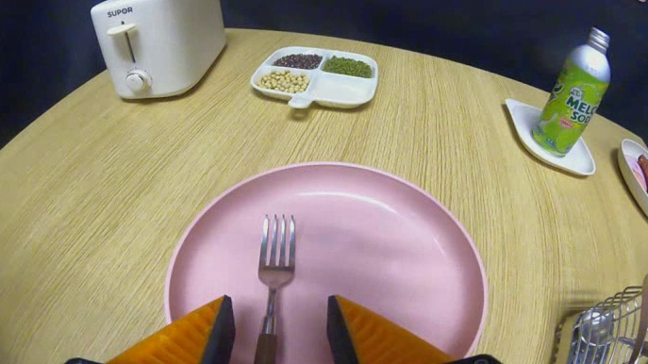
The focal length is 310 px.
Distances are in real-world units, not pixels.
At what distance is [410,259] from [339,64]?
322mm

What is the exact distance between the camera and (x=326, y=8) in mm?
570

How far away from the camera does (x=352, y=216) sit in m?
0.227

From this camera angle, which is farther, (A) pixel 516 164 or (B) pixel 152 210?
(A) pixel 516 164

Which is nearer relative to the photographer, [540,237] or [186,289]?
[186,289]

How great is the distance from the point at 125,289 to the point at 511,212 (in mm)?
324

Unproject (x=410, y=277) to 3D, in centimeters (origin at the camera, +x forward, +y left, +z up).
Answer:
(19.3, -6.0, -7.3)

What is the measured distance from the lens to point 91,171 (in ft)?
0.793

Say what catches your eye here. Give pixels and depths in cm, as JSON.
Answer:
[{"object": "round light-oak wood-grain worktop", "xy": [66, 204], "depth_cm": 20.8}]

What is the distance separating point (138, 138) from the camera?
0.926 feet

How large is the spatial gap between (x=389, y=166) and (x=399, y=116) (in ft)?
0.323

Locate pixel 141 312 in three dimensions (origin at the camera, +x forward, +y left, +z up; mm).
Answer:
(158, 114, -99)

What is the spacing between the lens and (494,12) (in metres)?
0.450

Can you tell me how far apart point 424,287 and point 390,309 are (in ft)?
0.100

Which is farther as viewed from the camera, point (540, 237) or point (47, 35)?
point (47, 35)

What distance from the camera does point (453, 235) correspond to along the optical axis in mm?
204

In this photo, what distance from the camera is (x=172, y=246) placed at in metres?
0.198

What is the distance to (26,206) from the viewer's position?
0.197m
